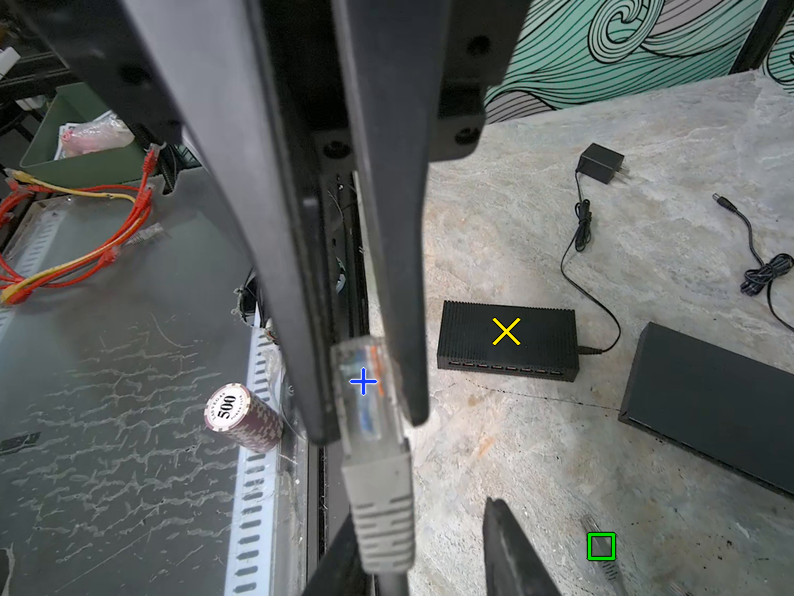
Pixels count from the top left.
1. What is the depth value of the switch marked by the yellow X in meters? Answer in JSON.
{"answer_m": 0.37}
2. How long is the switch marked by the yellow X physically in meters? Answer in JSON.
{"answer_m": 0.16}
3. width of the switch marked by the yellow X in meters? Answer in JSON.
{"answer_m": 0.07}
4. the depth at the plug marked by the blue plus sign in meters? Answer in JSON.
{"answer_m": 0.07}
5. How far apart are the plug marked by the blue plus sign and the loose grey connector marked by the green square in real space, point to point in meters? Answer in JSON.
{"answer_m": 0.32}
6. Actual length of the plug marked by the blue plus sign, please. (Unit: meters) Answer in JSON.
{"answer_m": 0.04}
